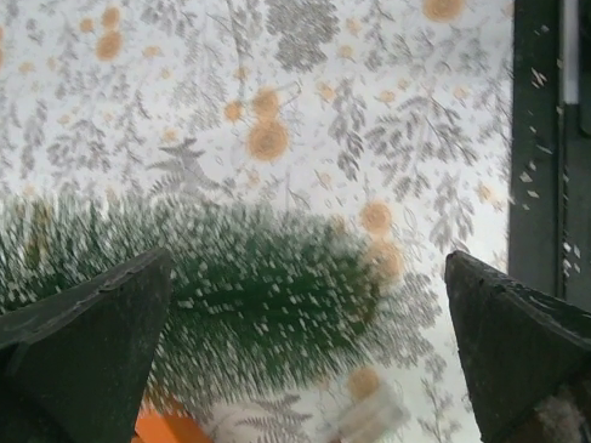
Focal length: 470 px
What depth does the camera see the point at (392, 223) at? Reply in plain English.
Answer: In this image, the depth of the point at (392, 223) is roughly 432 millimetres.
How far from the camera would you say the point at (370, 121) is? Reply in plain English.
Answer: The photo places the point at (370, 121) at a depth of 454 millimetres.
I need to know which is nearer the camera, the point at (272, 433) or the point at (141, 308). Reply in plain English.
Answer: Out of the point at (272, 433) and the point at (141, 308), closest to the camera is the point at (141, 308).
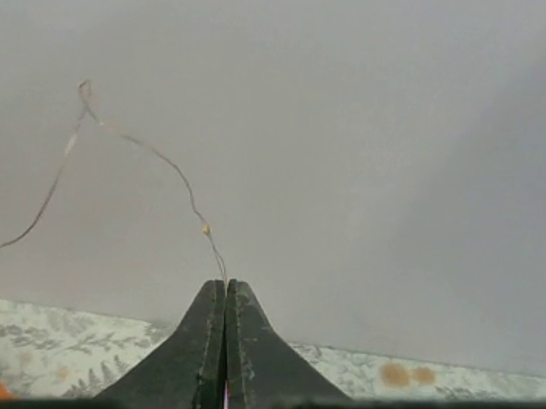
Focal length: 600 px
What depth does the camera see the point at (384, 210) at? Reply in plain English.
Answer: In this image, the depth of the point at (384, 210) is roughly 685 millimetres.
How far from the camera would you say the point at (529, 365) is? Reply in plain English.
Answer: The photo places the point at (529, 365) at a depth of 813 millimetres.
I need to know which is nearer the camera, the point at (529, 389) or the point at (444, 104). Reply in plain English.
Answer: Out of the point at (529, 389) and the point at (444, 104), closest to the camera is the point at (444, 104).
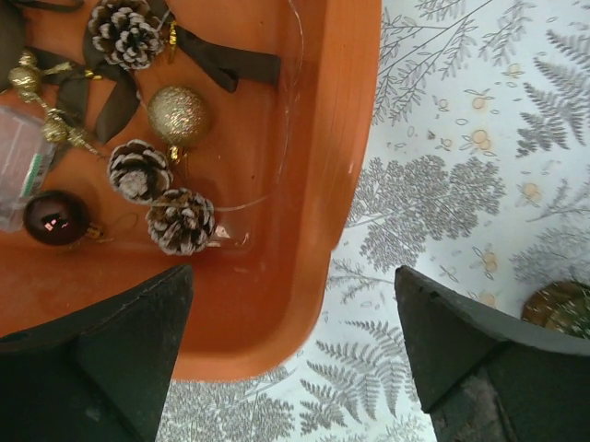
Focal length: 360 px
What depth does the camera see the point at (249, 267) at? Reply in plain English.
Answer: In this image, the depth of the point at (249, 267) is roughly 253 millimetres.
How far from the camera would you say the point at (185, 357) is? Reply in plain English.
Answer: The photo places the point at (185, 357) at a depth of 172 millimetres.
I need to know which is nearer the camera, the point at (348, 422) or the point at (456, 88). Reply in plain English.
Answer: Out of the point at (348, 422) and the point at (456, 88), closest to the camera is the point at (456, 88).
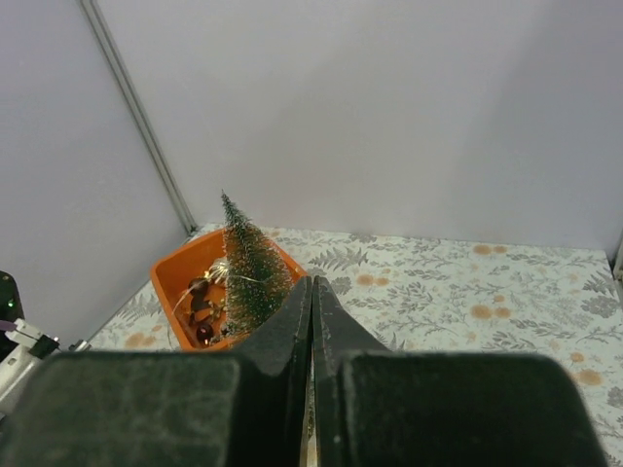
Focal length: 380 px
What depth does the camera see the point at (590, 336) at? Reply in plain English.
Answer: In this image, the depth of the point at (590, 336) is roughly 678 millimetres.
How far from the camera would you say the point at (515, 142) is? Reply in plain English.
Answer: The photo places the point at (515, 142) at a depth of 768 millimetres.
